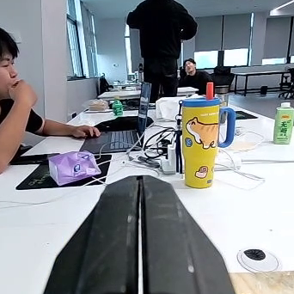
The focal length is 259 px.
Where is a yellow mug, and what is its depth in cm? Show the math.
Pixel: (201, 142)
Edge pixels: (207, 187), (209, 100)
Apparent size = √((209 - 207)² + (187 - 100)²) = 87 px
Real size ≈ 20.5 cm
Depth = focal length · real size / apparent size = 259 · 20.5 / 87 = 61.0 cm
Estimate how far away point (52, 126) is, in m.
1.273
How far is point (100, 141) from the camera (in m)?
1.101
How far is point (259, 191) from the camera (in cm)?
59.3
